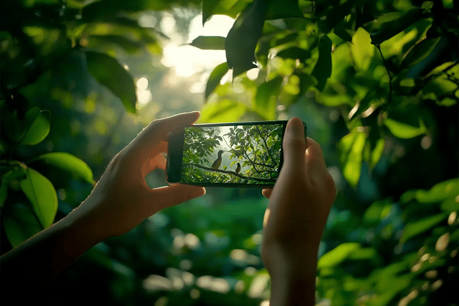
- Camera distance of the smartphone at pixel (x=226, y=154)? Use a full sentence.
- The depth at the smartphone at pixel (x=226, y=154) is 417 mm.
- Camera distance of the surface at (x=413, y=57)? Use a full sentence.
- The depth at the surface at (x=413, y=57) is 329 mm.
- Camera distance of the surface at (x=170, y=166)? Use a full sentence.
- The depth at the surface at (x=170, y=166) is 437 mm.
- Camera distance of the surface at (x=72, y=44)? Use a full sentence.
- The depth at the surface at (x=72, y=44) is 367 mm.
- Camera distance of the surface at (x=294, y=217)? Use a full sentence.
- The depth at the surface at (x=294, y=217) is 290 mm.
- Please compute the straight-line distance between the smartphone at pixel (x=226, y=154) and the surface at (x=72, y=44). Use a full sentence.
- The vector from the smartphone at pixel (x=226, y=154) to the surface at (x=72, y=44) has a length of 177 mm.
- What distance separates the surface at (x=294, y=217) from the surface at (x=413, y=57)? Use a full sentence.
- The distance of the surface at (x=294, y=217) from the surface at (x=413, y=57) is about 164 mm.
